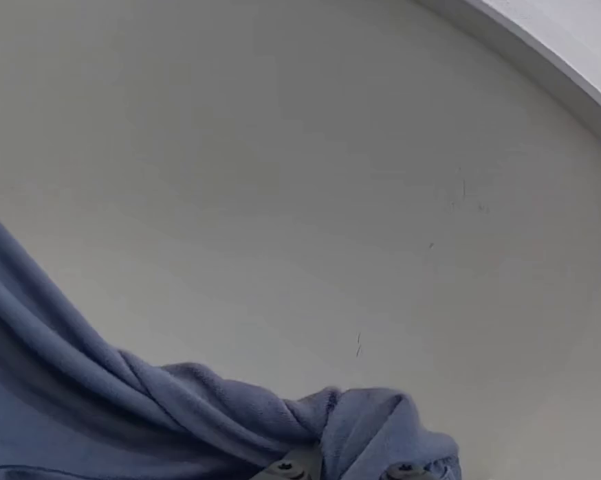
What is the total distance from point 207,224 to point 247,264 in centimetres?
18.0

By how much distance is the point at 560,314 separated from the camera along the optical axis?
1.17 m

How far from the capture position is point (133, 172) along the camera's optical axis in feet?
4.09

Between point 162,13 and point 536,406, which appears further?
point 162,13

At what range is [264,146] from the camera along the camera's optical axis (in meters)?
1.25

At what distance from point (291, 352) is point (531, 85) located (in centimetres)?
135.2

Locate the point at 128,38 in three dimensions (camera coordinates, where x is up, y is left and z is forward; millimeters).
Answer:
(790, 679, 1326)

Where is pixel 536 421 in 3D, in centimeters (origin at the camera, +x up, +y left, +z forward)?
(-61.4, -80.4, 107.8)

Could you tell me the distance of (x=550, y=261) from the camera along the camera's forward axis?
1.20 metres

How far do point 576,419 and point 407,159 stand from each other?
1.01 meters

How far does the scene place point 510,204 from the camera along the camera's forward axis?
1.23m

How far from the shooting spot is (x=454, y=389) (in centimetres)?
113.3

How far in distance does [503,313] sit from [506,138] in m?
0.63

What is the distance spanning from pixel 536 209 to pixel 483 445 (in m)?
0.85

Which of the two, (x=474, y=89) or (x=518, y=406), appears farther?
(x=474, y=89)

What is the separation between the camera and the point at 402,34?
1326 millimetres

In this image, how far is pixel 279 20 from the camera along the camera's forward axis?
4.366 ft

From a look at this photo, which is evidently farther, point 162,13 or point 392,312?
point 162,13

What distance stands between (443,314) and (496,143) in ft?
2.11

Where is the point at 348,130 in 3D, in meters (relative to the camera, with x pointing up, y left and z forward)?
(0.366, -0.152, 1.262)

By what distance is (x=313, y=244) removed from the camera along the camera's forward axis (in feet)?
3.95
